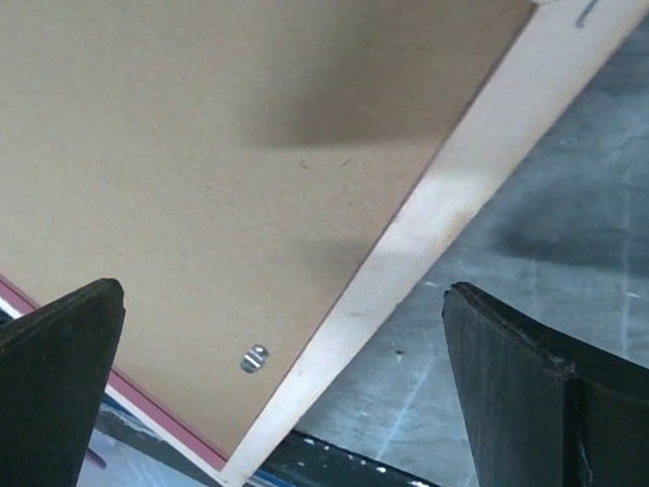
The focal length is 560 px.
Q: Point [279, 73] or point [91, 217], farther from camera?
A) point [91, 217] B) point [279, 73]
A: A
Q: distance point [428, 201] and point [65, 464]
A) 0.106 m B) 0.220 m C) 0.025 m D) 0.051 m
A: A
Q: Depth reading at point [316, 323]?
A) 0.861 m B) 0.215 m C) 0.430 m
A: B
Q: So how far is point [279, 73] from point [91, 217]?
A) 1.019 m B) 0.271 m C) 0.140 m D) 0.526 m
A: C
